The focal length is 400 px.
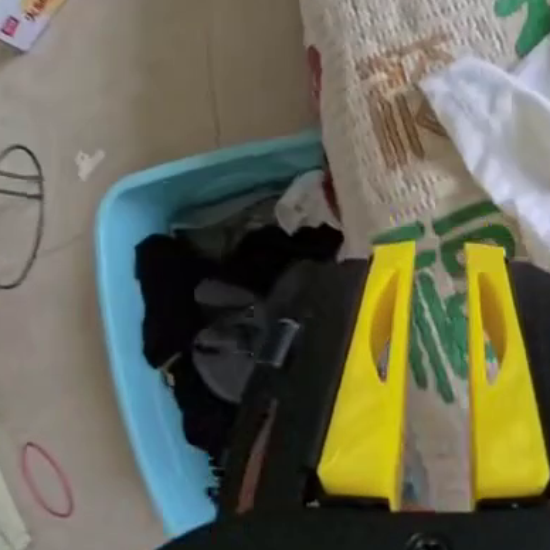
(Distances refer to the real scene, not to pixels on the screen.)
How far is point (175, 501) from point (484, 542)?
66.8 cm

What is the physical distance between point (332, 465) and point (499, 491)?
3.0 centimetres

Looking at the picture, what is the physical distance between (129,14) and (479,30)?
1081 millimetres

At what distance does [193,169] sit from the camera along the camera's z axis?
1.693 ft

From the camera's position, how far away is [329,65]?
0.896 ft

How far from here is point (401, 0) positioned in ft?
0.768

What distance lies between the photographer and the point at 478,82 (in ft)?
0.652

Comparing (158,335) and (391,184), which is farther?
(158,335)

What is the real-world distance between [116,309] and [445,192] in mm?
517

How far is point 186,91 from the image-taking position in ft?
2.854

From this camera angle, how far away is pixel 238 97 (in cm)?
81.3

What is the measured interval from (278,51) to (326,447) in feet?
2.814

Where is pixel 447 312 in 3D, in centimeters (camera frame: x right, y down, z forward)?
(10.0, 2.4, 22.2)

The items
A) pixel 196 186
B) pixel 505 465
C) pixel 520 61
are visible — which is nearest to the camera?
pixel 505 465

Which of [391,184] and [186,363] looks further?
[186,363]

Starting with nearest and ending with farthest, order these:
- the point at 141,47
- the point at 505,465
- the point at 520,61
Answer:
the point at 505,465 → the point at 520,61 → the point at 141,47

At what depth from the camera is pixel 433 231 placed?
0.225 meters

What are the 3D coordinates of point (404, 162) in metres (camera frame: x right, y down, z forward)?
(0.078, -0.071, 0.233)

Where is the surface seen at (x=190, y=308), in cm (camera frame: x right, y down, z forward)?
(-12.9, 5.0, 62.2)

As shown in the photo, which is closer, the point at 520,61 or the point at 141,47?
the point at 520,61

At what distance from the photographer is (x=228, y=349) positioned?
0.565 m

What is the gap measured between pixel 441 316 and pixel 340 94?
16.9 centimetres

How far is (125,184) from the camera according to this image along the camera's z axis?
55.9 cm
